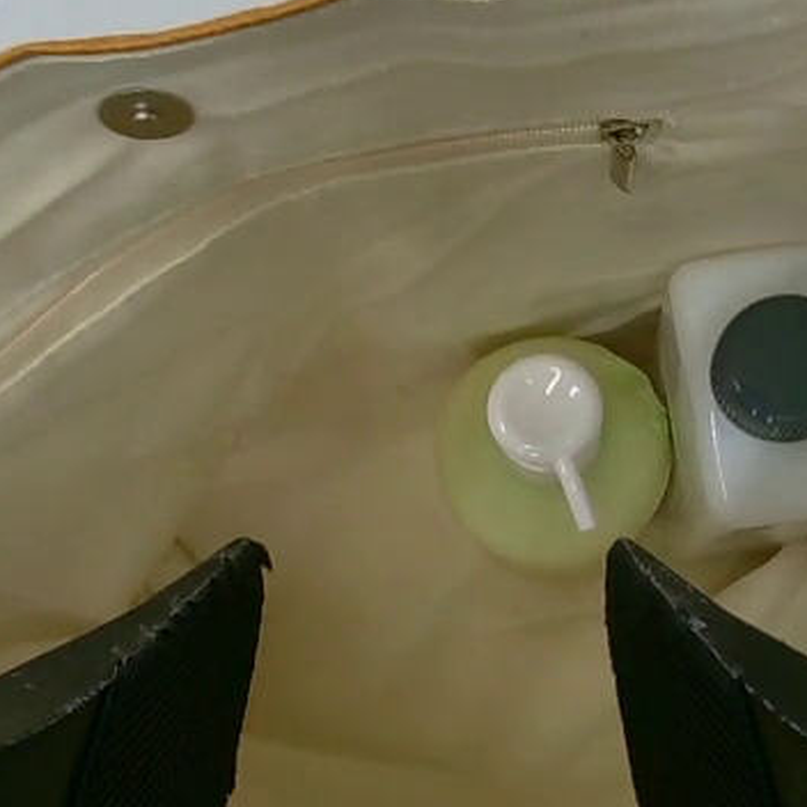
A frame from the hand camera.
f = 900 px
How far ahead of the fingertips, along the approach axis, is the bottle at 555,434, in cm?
The bottle at 555,434: 7.3 cm.

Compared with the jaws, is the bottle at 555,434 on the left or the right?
Right.

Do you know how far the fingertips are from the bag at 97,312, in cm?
9.2 cm in a straight line.

